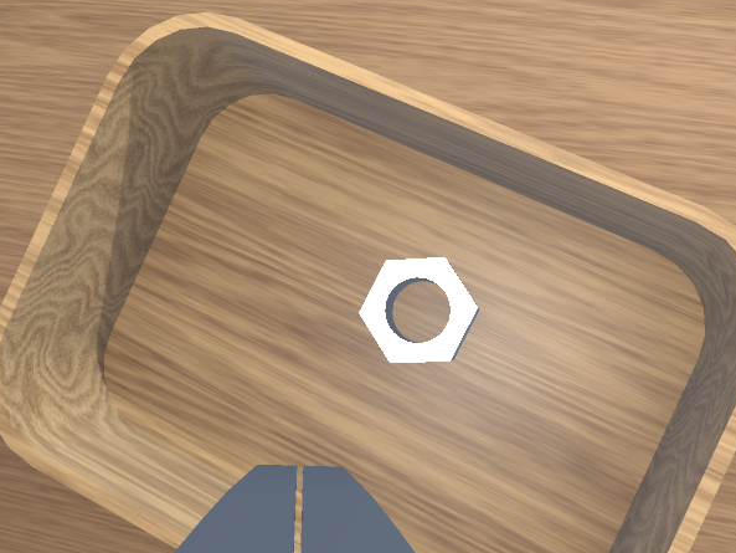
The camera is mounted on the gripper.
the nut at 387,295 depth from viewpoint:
0.329 metres
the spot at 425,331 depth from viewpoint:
0.346 metres
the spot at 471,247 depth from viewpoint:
0.346 metres
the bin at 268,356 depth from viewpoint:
0.356 metres
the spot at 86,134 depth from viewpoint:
0.291 metres
